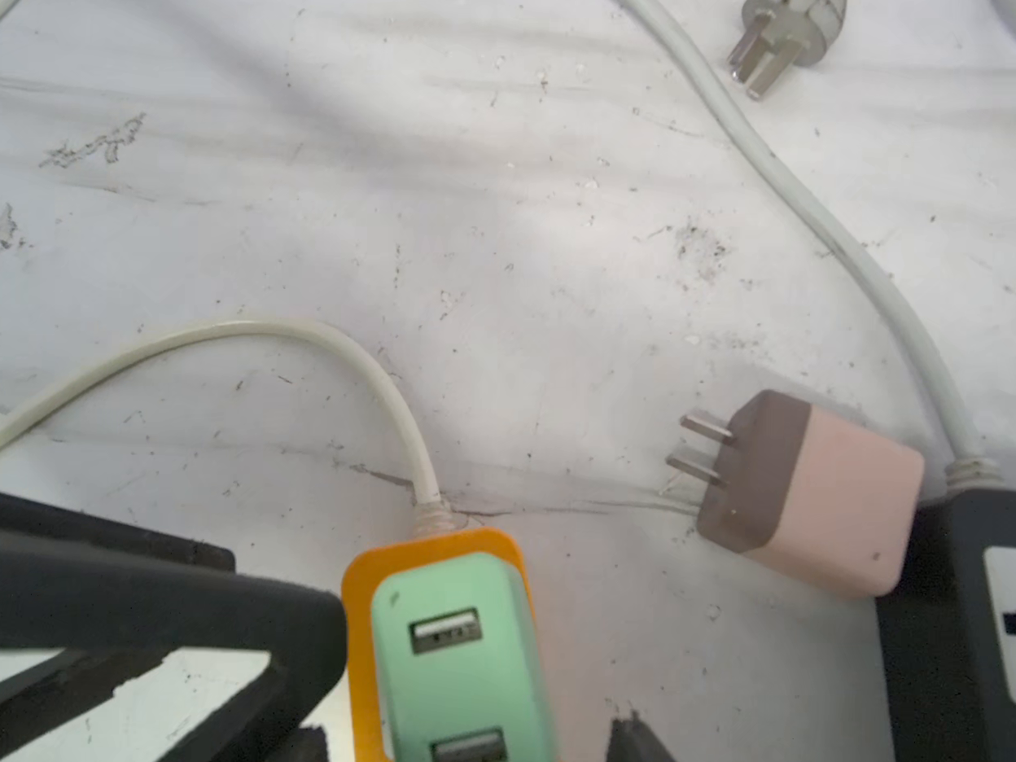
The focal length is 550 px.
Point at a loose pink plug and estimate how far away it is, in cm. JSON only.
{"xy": [814, 500], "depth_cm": 14.4}
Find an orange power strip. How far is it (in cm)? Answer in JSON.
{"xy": [362, 728], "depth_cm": 13.4}
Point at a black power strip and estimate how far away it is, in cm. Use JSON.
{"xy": [958, 728], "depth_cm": 12.9}
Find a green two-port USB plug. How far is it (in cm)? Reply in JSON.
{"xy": [460, 685], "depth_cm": 9.1}
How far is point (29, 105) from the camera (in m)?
0.247
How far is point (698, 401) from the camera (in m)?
0.182
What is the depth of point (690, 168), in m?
0.209
